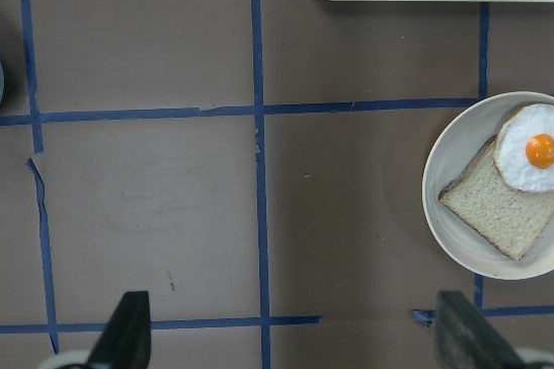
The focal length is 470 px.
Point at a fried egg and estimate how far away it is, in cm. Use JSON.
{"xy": [535, 142], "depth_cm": 47.9}
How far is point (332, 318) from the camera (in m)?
0.532
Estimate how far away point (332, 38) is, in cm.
49.7
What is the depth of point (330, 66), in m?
0.500
